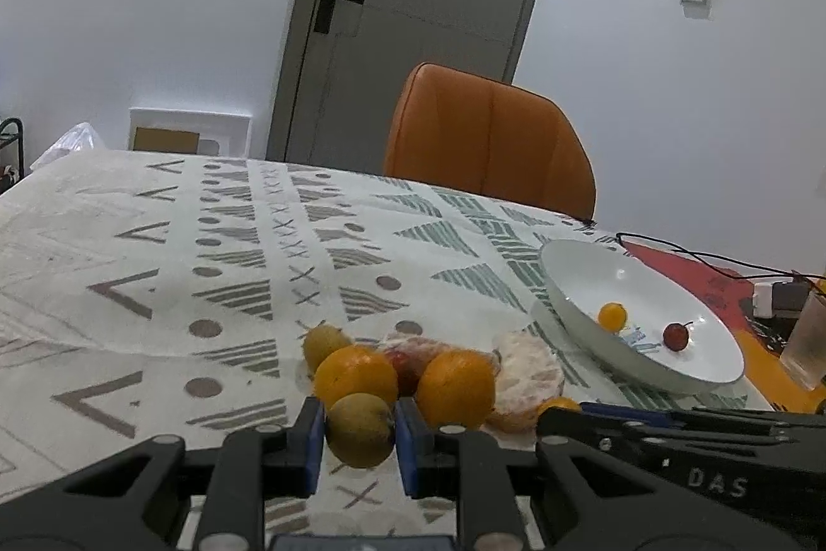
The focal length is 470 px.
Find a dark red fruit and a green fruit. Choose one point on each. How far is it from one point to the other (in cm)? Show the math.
Dark red fruit: at (676, 335), depth ≈ 34.6 cm
Green fruit: at (360, 435), depth ≈ 13.1 cm
Gap in the image plane ≈ 27.7 cm
Depth gap = 34.6 − 13.1 = 21.5 cm
Total distance = √(gap in the image plane² + depth gap²) = √(27.7² + 21.5²) = 35.1 cm
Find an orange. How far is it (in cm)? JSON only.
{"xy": [455, 389], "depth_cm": 21.1}
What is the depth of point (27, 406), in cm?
17.1
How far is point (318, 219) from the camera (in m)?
0.41
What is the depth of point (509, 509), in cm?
6.9
